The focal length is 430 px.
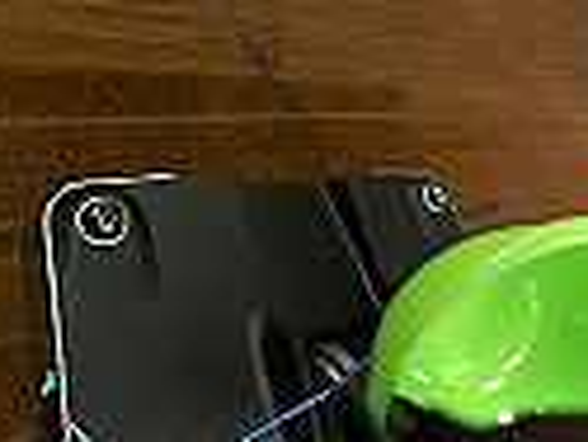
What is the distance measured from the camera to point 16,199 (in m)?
0.69

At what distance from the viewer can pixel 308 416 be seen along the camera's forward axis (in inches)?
17.74

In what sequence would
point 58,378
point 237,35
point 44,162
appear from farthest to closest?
1. point 237,35
2. point 44,162
3. point 58,378

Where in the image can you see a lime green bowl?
[557, 317]

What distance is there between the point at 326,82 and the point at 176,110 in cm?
44.3

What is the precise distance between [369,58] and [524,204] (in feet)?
2.39

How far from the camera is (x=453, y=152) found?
133.5cm

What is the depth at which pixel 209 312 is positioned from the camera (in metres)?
0.48

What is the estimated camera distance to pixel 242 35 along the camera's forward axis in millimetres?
1038

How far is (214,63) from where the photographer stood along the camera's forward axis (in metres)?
0.97

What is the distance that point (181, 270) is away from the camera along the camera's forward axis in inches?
18.98

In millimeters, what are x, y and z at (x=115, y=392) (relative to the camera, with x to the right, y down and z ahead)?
(-173, 166, 411)

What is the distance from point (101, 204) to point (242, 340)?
8.48 inches

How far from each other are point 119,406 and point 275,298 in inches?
8.83

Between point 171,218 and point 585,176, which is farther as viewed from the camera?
point 585,176

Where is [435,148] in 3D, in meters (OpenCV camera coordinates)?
(0.427, -0.221, 1.296)

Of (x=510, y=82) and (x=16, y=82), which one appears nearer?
(x=16, y=82)

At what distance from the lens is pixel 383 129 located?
1200 mm
